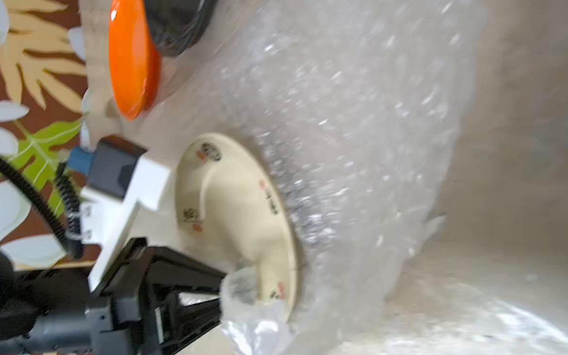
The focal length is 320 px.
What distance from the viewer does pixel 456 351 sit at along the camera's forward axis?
142 mm

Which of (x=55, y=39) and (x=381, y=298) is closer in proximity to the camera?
(x=381, y=298)

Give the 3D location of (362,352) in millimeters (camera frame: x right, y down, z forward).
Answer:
(45, 94, 180)

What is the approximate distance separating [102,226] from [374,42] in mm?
191

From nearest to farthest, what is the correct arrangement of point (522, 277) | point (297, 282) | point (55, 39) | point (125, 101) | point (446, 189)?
point (522, 277) → point (446, 189) → point (297, 282) → point (125, 101) → point (55, 39)

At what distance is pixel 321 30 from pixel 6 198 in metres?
0.695

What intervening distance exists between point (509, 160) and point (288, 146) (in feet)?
0.409

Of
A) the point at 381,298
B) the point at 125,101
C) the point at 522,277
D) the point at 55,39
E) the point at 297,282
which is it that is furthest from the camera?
the point at 55,39

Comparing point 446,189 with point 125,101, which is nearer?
point 446,189

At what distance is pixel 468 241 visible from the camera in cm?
13.9

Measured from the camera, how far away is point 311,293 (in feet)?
0.685

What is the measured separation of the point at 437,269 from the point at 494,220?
1.23 inches

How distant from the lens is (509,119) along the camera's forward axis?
12.9 centimetres

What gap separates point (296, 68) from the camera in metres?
0.213

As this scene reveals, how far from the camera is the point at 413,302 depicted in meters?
0.157

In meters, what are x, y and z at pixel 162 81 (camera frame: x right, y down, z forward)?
(-0.138, -0.099, 0.375)

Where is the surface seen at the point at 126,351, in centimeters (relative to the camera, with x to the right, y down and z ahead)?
(-10.0, 10.3, 19.0)

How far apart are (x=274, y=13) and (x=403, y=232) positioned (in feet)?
0.511

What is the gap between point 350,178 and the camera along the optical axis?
18.3 centimetres

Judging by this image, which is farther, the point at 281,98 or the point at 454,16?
the point at 281,98

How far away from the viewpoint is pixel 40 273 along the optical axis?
0.703 feet

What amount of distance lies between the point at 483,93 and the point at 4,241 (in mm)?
781

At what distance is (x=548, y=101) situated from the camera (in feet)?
0.395
